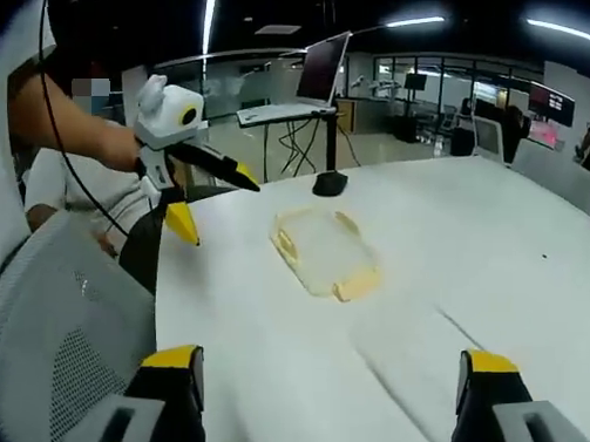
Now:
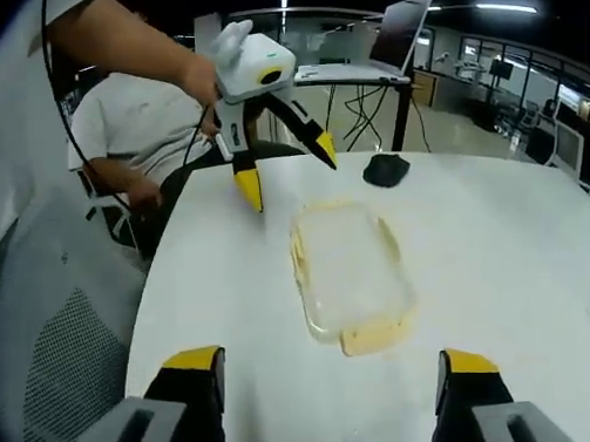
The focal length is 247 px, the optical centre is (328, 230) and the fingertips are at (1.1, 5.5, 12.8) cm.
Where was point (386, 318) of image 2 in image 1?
[364, 271]
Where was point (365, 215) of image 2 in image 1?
[325, 213]
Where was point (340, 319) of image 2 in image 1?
[329, 280]
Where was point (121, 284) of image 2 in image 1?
[133, 304]
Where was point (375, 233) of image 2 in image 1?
[336, 222]
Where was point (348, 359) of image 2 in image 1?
[344, 303]
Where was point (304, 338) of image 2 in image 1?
[306, 297]
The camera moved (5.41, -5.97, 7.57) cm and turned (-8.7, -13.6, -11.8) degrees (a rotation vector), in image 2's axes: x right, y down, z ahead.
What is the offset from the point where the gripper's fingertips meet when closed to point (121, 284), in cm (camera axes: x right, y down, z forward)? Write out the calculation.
Match in image 1: (133, 304)
Lens distortion: too large to triangulate
Depth: about 21.2 cm
Right of the camera: about -24.5 cm
Down from the camera: about 6.4 cm
Offset = (right, down, depth) - fingertips = (-24.5, 6.4, 21.2) - (1.1, 5.5, 12.8) = (-25.6, 0.9, 8.4) cm
If I closed now, would that point be between the fingertips? no
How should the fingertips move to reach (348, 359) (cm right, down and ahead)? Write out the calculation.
Match in image 1: (344, 303)
Lens distortion: too large to triangulate
Depth: about 18.7 cm
Right of the camera: about 1.8 cm
Down from the camera: about 10.8 cm
Offset = (right, down, depth) - fingertips = (1.8, 10.8, 18.7) - (1.1, 5.5, 12.8) = (0.7, 5.3, 5.9) cm
If I closed now, would that point be between the fingertips? no
